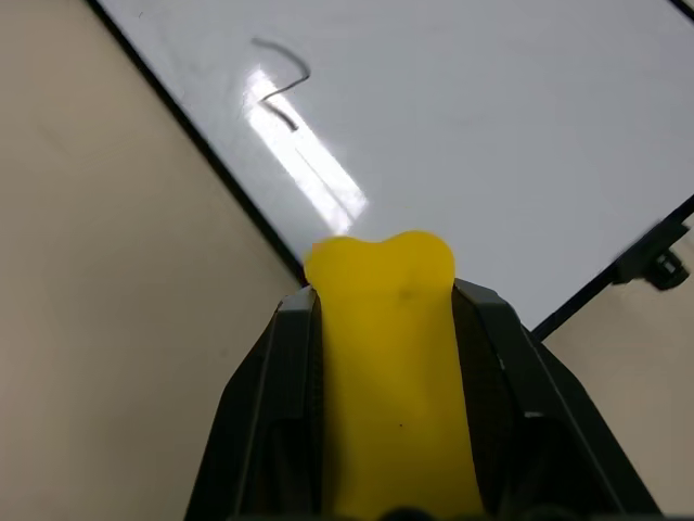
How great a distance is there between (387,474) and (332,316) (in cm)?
3.2

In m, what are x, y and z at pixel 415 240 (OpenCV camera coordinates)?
(0.017, -0.005, 0.100)

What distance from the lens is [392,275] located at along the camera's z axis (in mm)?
96

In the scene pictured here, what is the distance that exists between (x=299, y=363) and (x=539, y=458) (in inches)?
1.51

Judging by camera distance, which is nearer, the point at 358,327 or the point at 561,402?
the point at 561,402

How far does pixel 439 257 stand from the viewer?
9.8cm

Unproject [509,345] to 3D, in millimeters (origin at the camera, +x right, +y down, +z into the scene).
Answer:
(27, 14, 69)

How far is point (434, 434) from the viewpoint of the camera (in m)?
0.08

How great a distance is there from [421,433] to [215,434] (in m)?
0.04

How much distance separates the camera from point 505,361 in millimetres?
66

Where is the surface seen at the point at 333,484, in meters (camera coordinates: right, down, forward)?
(-0.001, 0.040, 0.076)

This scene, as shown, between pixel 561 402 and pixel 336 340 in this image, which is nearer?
pixel 561 402

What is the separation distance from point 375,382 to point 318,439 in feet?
0.07

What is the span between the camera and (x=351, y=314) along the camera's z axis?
9.2 centimetres

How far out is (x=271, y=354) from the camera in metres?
0.07

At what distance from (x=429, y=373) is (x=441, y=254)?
0.092ft

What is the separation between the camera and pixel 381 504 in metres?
0.07

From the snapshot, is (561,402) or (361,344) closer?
(561,402)

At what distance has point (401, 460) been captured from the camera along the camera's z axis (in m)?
0.08

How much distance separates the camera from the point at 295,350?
7.0 cm
